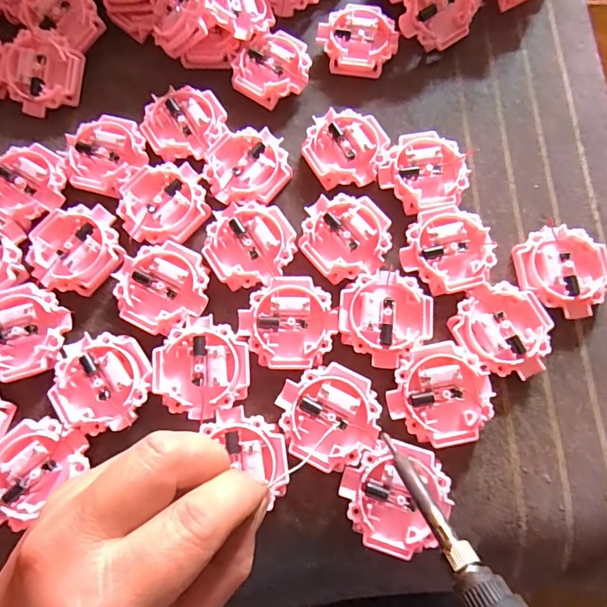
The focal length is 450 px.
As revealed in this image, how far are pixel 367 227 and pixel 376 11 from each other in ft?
0.548

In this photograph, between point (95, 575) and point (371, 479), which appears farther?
point (371, 479)

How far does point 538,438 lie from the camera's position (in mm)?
245

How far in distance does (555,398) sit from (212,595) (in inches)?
7.95

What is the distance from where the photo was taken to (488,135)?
298 mm

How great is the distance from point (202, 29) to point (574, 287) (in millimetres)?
280

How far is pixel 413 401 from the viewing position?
0.237 m

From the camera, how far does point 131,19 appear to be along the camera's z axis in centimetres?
31.2

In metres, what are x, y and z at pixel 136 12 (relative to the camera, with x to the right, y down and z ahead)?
(-0.118, -0.205, 0.310)

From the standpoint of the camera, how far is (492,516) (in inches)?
9.32

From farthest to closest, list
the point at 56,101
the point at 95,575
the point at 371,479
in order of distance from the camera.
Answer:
the point at 56,101 → the point at 371,479 → the point at 95,575

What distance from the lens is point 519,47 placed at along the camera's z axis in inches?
12.50

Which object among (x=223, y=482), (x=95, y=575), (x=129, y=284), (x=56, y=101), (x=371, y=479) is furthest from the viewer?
(x=56, y=101)

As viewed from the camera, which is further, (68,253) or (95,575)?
(68,253)

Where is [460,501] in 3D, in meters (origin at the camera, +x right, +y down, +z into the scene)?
(0.083, 0.104, 0.238)

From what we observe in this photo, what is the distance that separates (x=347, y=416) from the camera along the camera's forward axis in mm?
238

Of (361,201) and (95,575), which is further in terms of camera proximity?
(361,201)

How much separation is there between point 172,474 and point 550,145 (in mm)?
301

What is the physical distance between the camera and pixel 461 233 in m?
0.264

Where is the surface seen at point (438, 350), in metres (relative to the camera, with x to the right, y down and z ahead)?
(0.074, 0.026, 0.243)

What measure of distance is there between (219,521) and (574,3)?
41.6 centimetres

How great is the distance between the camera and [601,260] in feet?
0.854

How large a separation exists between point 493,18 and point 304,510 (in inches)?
14.18
